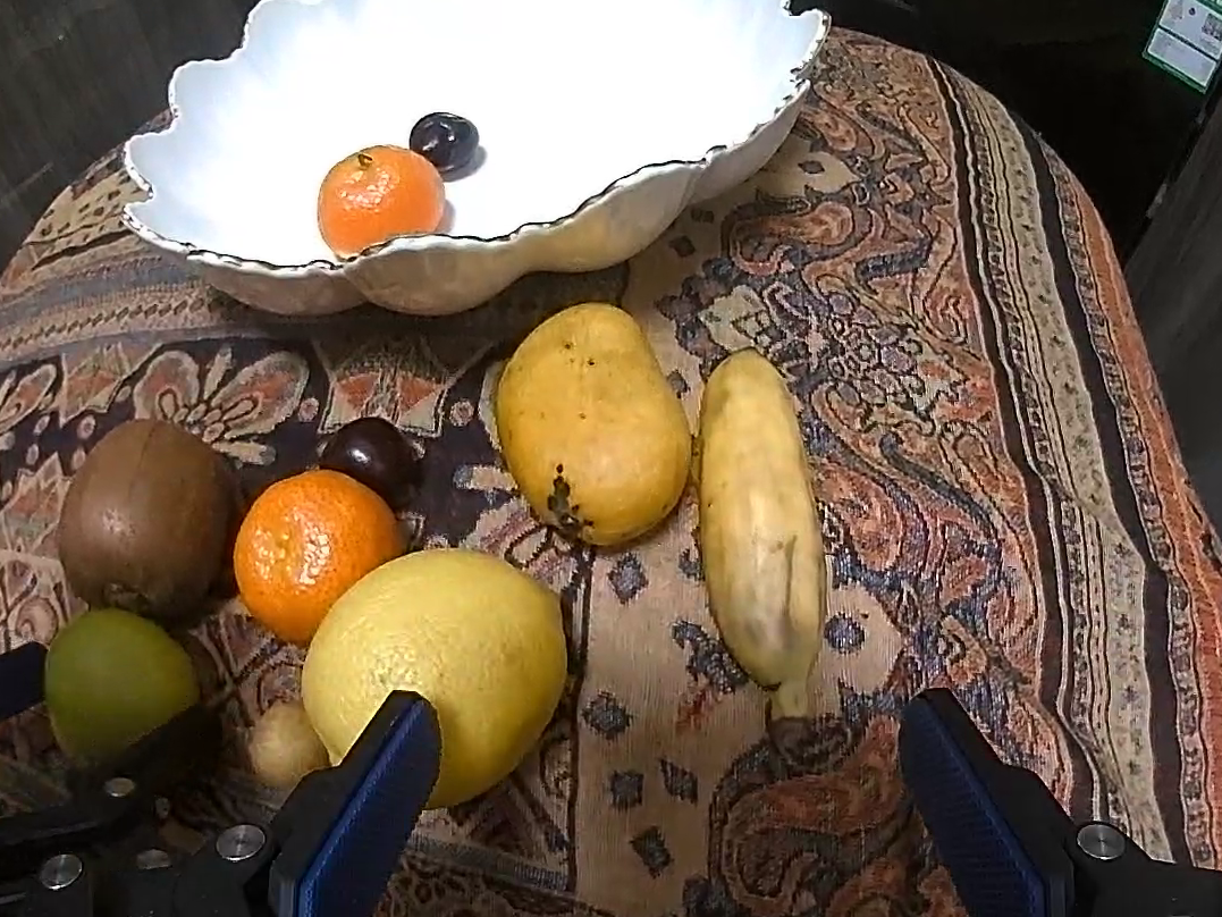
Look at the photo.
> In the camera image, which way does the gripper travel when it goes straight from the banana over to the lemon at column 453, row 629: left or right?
left
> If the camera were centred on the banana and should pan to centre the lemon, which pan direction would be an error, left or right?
right
